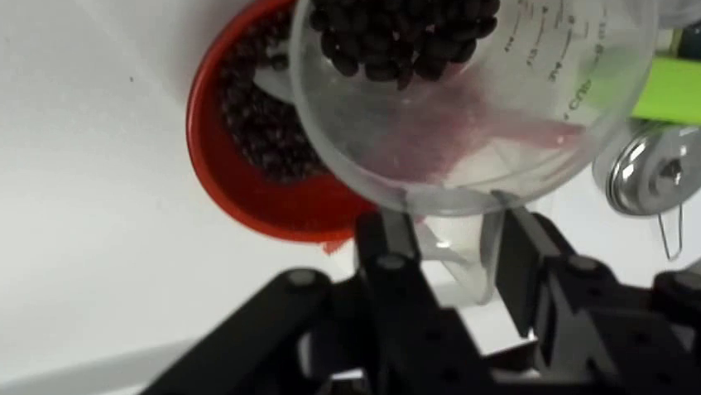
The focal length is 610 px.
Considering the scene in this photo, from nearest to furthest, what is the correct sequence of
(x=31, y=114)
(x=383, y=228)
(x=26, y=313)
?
(x=383, y=228)
(x=31, y=114)
(x=26, y=313)

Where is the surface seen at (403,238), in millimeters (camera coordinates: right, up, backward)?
(12, -10, -145)

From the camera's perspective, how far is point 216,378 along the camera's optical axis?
0.314ft

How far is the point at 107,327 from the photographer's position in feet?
1.450

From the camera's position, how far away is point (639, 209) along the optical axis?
458 mm

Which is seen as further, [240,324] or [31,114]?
[31,114]

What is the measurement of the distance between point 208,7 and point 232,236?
16.6 centimetres

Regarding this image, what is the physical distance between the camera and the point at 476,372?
0.093 m

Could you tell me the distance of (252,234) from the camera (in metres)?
0.435

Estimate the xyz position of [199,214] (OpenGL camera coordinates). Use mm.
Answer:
(-103, -12, -412)

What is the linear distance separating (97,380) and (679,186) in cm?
44.6

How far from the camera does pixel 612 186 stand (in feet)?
1.434

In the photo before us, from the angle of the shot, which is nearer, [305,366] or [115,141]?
[305,366]

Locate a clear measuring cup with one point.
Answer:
(516, 69)

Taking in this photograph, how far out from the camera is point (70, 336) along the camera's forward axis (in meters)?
0.437

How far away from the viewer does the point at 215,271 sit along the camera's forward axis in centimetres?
44.3

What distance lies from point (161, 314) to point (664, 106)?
371mm

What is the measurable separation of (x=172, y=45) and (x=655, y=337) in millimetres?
300
